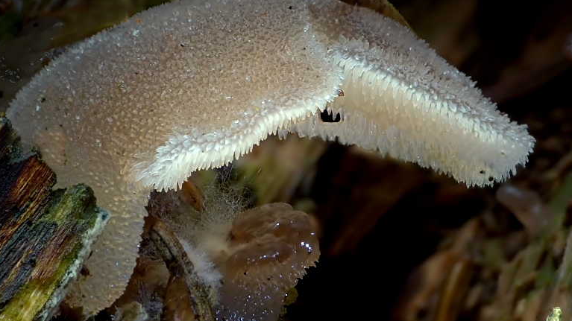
> Depth of the pale mushroom cap at <245, 99> from the viewer?
I'd say 55 mm.
> Give the 3D distance separating point <181, 137> and point <256, 87>.
About 6 mm.
> What's the distance from my viewpoint to point <256, 87>?
Point <256, 87> sits about 56 mm away.
> Point <30, 176>: more than 42 mm from the lens or not? Yes or no?
Yes
> How far does point <418, 94> sit from the pale mushroom cap at <245, 99>?
The distance is about 12 mm.
> From this vantage point, how far off is point <418, 94>?
It's roughly 57 mm from the lens.
> What's the camera's distance to point <181, 137>?
Its depth is about 54 mm.
